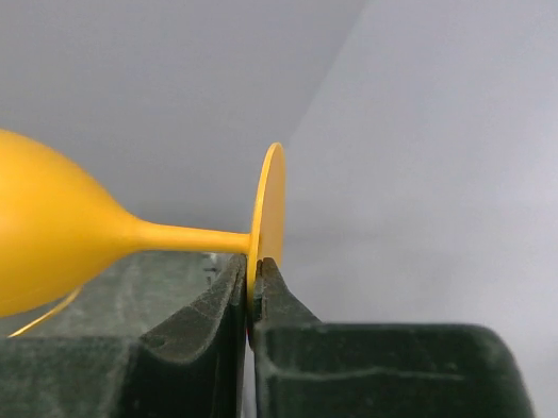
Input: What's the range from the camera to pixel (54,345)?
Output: 1.4 in
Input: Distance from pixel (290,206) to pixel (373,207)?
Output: 7.0 in
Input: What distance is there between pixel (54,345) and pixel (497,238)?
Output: 13.1 in
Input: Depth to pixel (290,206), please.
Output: 23.5 in
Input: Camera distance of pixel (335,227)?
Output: 19.5 in
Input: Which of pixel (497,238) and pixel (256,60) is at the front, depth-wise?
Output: pixel (497,238)
